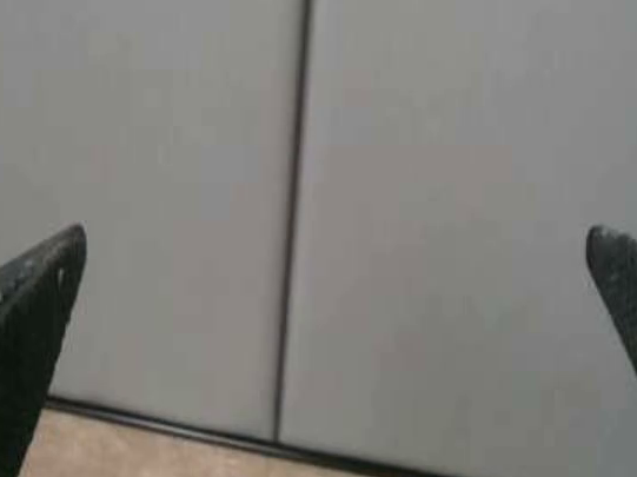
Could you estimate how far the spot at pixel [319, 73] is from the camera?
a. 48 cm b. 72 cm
a
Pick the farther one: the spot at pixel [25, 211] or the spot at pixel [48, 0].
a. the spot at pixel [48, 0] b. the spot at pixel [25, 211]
b
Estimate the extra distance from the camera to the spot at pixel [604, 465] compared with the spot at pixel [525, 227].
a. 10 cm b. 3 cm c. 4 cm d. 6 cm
a
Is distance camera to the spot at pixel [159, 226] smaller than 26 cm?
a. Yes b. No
b
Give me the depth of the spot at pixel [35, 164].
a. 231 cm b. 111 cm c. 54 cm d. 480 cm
c
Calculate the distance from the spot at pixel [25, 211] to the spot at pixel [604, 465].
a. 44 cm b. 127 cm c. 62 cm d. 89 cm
c
